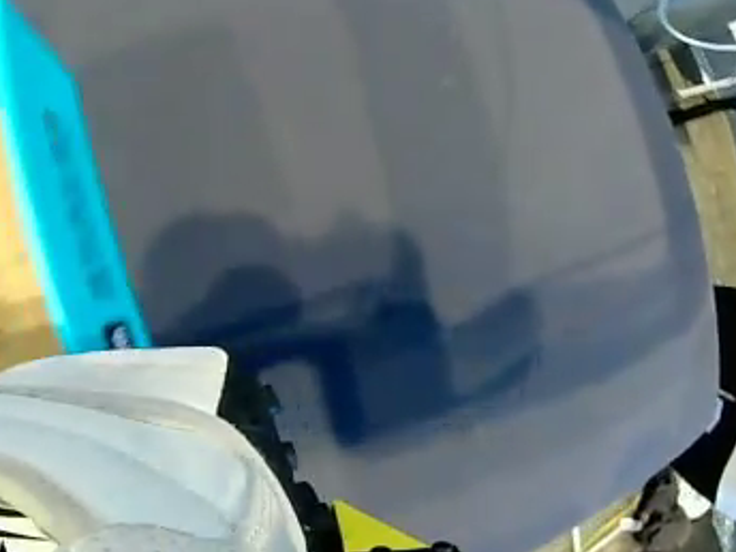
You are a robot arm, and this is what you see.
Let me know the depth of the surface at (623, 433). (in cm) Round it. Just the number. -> 44
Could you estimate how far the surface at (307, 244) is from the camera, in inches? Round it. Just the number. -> 14
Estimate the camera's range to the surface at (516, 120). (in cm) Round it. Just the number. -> 41
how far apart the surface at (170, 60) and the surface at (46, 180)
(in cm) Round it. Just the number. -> 18
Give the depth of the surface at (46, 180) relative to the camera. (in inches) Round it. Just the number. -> 8
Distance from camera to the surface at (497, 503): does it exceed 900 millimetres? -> no
